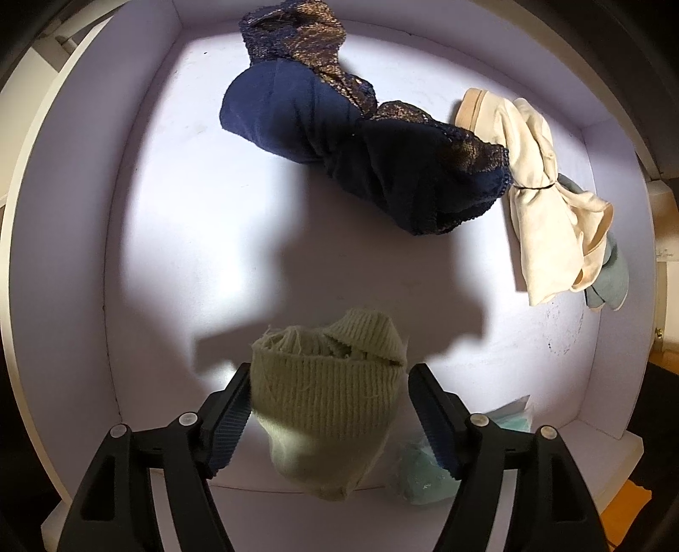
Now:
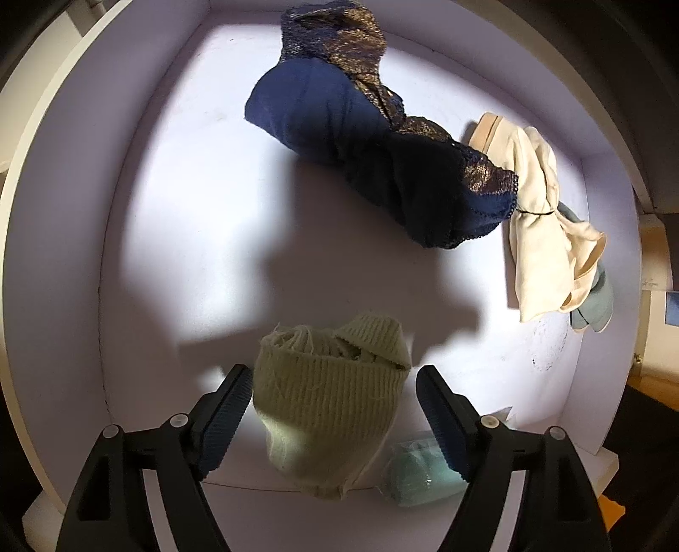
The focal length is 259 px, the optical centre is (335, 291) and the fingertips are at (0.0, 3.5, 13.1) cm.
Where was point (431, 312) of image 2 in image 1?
[434, 302]
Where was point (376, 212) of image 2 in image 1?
[364, 205]
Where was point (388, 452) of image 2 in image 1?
[396, 450]
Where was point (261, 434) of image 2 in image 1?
[265, 434]
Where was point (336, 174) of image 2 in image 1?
[320, 172]
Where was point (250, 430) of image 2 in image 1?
[254, 430]
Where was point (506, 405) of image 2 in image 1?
[523, 394]
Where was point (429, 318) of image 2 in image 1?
[433, 309]
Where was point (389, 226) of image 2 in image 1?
[380, 217]
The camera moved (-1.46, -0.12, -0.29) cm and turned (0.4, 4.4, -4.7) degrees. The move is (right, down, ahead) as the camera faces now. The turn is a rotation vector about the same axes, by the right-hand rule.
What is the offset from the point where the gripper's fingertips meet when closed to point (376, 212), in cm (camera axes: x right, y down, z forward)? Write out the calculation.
Match in image 1: (364, 205)
Lens distortion: small
With the camera's turn undone = (364, 205) rotated by (-0.4, -4.4, 4.7) degrees = (351, 209)
Shift in x = 351 - 376 = -25 px
Pixels from centre = 351 - 335 = 16 px
Depth = (focal length · move right - pixels from centre · move ahead) / shift = (259 · (-1.46) - 16 · (-0.29)) / (-25) = (-378.14 - (-4.64)) / (-25) = -373.5 / (-25) = 14.9 cm
Right of the camera ≈ 2.4 cm
Down from the camera ≈ -4.7 cm
Offset = (right, down, depth) - fingertips = (2.4, -4.7, 14.9) - (0.0, 3.5, 13.1) = (2.4, -8.2, 1.8) cm
If I closed now, would that point be between the fingertips? no
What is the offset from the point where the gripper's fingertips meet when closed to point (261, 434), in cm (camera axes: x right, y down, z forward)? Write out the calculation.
Match in image 1: (265, 434)
Lens distortion: large, but it mostly cancels out here
With the camera's turn undone = (265, 434) rotated by (-0.4, -4.4, 4.7) degrees = (231, 433)
Shift in x = 231 - 261 = -30 px
Pixels from centre = 231 - 335 = -104 px
Depth = (focal length · move right - pixels from centre · move ahead) / shift = (259 · (-1.46) - (-104) · (-0.29)) / (-30) = (-378.14 - 30.16) / (-30) = -408.3 / (-30) = 13.6 cm
Right of the camera ≈ -4.5 cm
Down from the camera ≈ 8.7 cm
Offset = (right, down, depth) - fingertips = (-4.5, 8.7, 13.6) - (0.0, 3.5, 13.1) = (-4.5, 5.2, 0.5) cm
If I closed now, would that point be between the fingertips? no
